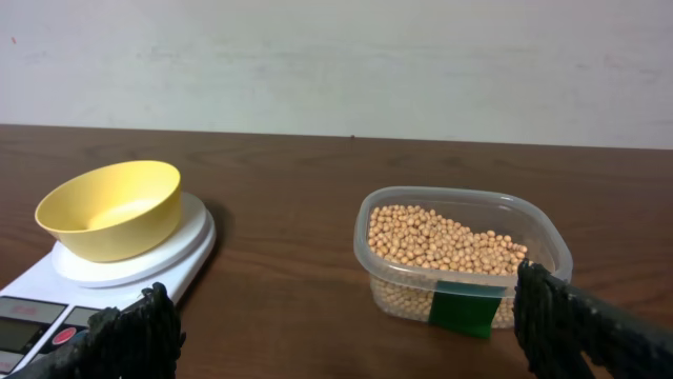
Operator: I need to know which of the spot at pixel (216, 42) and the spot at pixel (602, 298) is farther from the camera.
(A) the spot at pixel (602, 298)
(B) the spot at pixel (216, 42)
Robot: (B) the spot at pixel (216, 42)
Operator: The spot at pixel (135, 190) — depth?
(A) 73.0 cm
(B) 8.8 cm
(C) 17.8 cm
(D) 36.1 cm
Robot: (D) 36.1 cm
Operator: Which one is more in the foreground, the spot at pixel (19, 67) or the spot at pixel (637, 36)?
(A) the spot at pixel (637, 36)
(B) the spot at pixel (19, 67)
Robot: (A) the spot at pixel (637, 36)
